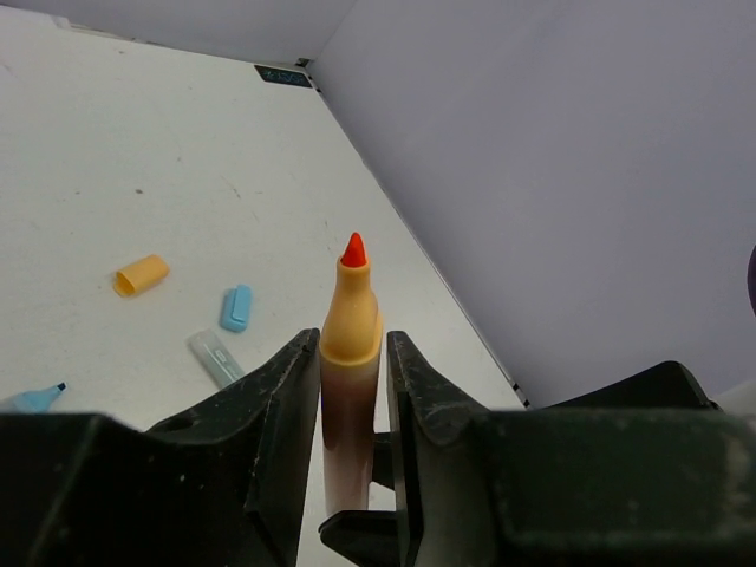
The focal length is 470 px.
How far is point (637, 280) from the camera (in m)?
0.619
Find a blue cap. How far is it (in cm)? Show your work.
Position in the image: (236, 308)
Edges: (232, 331), (240, 285)
Apparent span = √((240 - 232)² + (331 - 285)²) = 47 px
Real span ≈ 4.6 cm
Distance from the camera = focal length × real span / apparent span = 470 × 4.6 / 47 = 46.0 cm
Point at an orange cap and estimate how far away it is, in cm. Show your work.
Position in the image: (142, 274)
Edges: (133, 262), (147, 289)
Apparent span = √((147 - 133)² + (289 - 262)²) = 30 px
Real span ≈ 2.6 cm
Distance from the camera = focal length × real span / apparent span = 470 × 2.6 / 30 = 40.7 cm
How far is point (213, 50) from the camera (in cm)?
68.4
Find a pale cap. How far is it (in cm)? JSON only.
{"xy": [215, 354], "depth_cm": 40.7}
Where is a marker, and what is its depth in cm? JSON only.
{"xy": [351, 343], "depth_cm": 10.5}
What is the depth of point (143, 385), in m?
0.368
